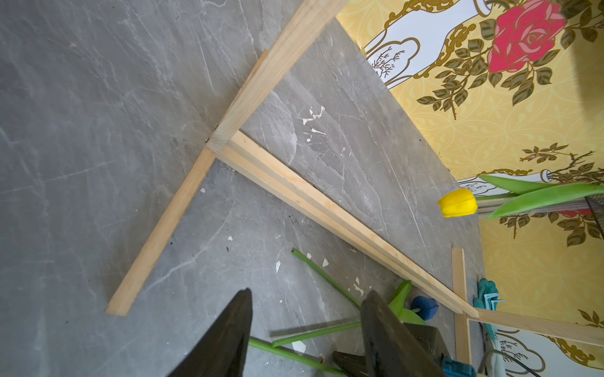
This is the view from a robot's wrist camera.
Q: I'd like the distance from the camera to the spot at pixel (225, 89).
A: 23.4 cm
Q: How far into the scene is the spot at pixel (464, 169), counting from the camera?
A: 69.0 cm
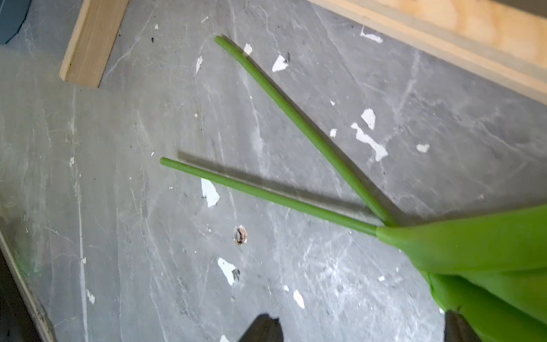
Q: I'd like the distance from the camera to the spot at pixel (448, 171).
A: 13.3 cm
Q: How far into the scene is the spot at pixel (102, 142), counting from the camera?
A: 31.3 cm
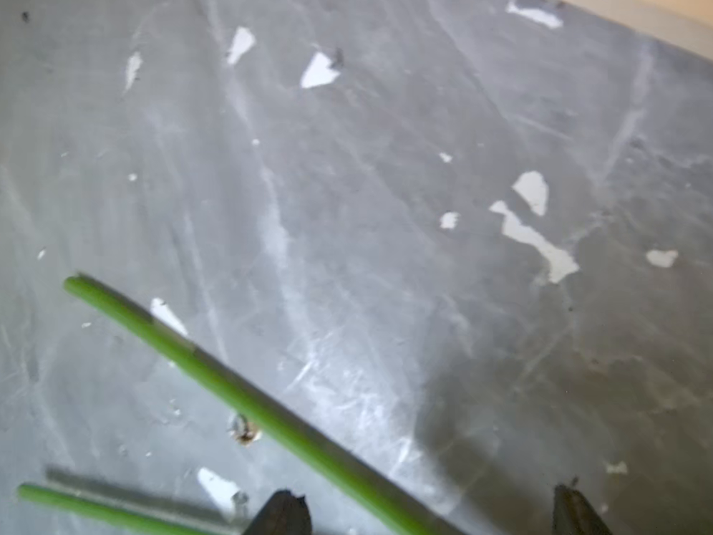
Q: I'd like the distance from the camera to the spot at pixel (216, 140).
A: 15.0 cm
Q: How far into the scene is the spot at pixel (311, 23), counting from the camera?
A: 13.4 cm
